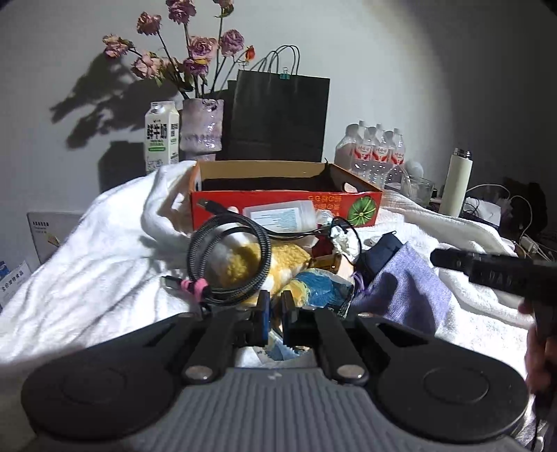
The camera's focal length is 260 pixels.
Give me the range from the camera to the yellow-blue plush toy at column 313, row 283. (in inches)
7.4 in
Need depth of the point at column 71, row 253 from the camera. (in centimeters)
27.5 cm
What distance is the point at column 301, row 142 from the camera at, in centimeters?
64.7 cm
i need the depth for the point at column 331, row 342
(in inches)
2.9 in
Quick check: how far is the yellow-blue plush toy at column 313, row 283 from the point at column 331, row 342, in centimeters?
11.5 cm
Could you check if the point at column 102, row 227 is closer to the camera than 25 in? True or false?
true
